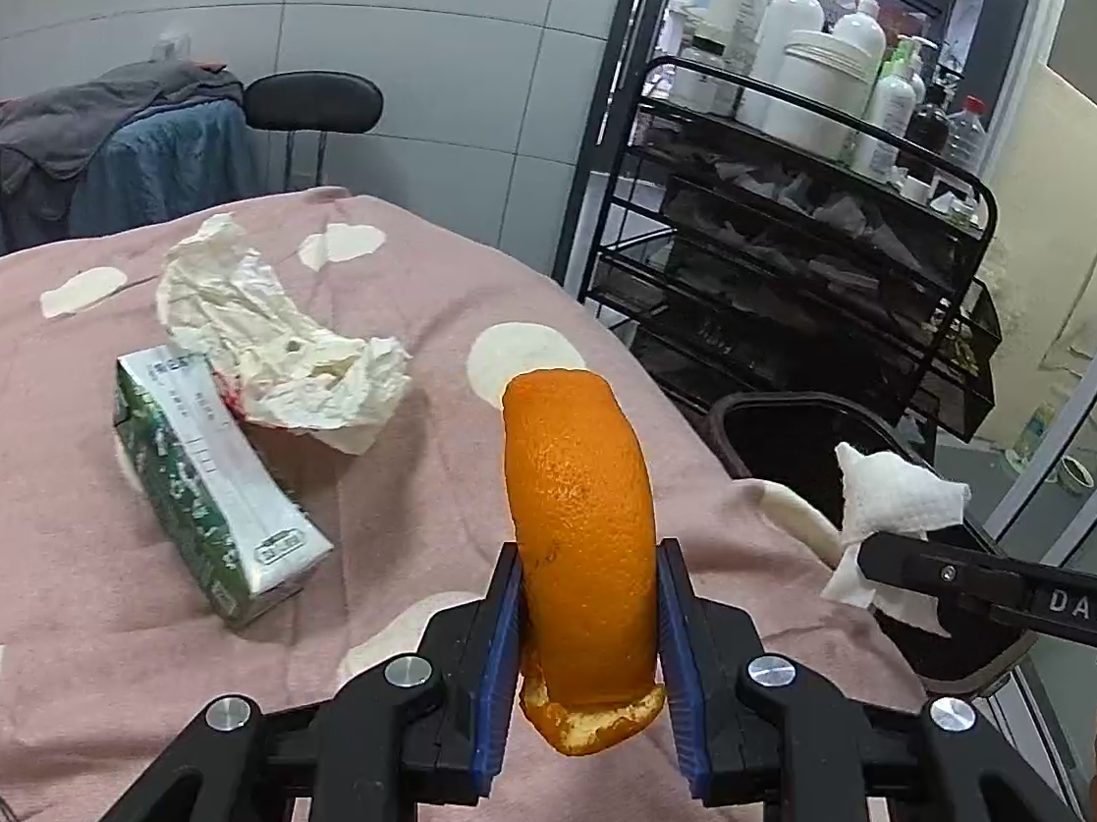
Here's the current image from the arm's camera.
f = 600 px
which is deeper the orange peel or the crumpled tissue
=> The crumpled tissue
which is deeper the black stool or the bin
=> The black stool
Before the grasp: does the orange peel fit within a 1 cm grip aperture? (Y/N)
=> N
